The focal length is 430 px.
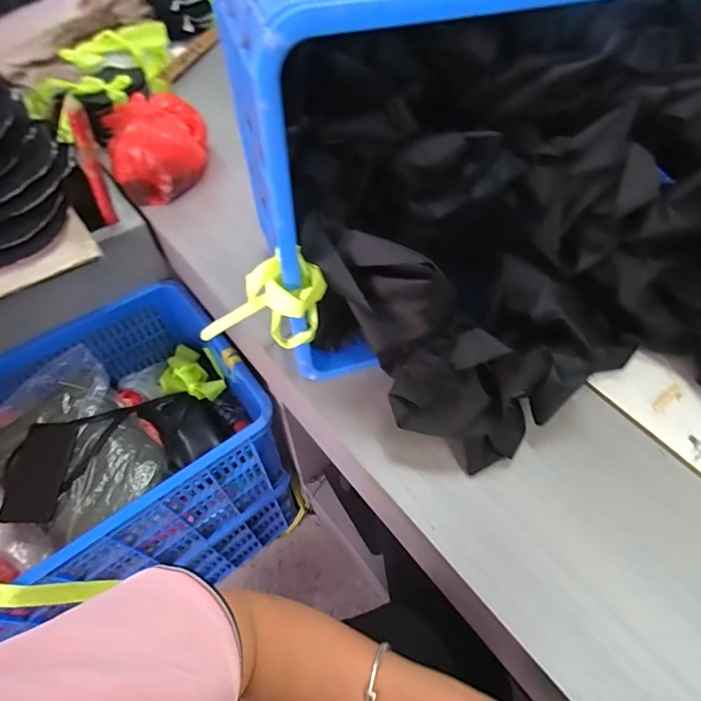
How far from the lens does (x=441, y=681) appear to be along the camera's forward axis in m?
0.305

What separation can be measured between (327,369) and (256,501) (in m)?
0.467

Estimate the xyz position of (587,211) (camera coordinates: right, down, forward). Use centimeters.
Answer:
(27.1, -15.8, 48.2)

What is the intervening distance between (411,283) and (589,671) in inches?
17.07

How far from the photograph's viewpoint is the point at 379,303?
47.2cm

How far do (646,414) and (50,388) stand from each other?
3.196ft

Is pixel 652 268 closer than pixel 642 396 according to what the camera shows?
Yes

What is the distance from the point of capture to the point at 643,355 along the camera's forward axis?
0.597 metres

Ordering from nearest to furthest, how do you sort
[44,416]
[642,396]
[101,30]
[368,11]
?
1. [368,11]
2. [642,396]
3. [44,416]
4. [101,30]

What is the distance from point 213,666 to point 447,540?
0.296 meters

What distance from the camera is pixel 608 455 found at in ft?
1.753

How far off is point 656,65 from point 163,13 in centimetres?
127.5

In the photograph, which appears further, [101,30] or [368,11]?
[101,30]

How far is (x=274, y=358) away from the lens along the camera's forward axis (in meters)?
0.619

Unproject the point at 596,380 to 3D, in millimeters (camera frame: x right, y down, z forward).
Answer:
(337, 42, 585)

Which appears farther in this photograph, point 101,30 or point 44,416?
point 101,30

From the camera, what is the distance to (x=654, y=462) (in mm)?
524

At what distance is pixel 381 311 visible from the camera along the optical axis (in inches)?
18.87

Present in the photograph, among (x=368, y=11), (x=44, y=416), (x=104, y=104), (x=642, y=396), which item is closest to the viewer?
(x=368, y=11)

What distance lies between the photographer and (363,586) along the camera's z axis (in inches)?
43.25

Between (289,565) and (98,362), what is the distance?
2.222ft

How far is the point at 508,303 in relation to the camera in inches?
21.67

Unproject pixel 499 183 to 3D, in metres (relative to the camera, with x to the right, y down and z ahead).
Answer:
(0.164, -0.184, 0.467)
